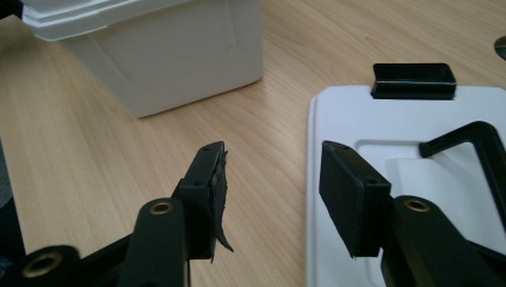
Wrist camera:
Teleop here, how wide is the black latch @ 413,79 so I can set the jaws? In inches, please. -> 1.3 inches.
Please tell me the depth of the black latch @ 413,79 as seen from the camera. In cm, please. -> 22.8 centimetres.
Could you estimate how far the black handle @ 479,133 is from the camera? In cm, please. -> 16.9 centimetres.
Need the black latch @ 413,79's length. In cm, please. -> 6.6 centimetres.
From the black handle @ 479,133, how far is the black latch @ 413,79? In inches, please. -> 3.1 inches.
